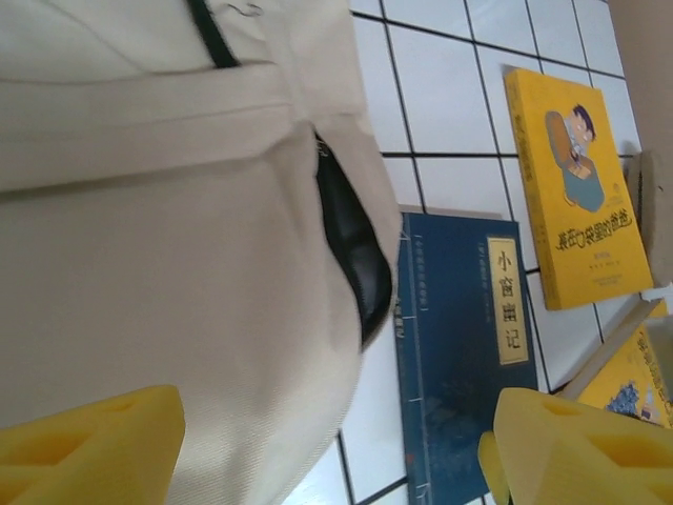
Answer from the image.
In the camera image, which side of the blue book at (463, 358), right or left, is the one nearer the gripper? Answer: left
Sideways bump of the blue book at (463, 358) with the gripper: trailing edge is left or right, camera view? Answer: left
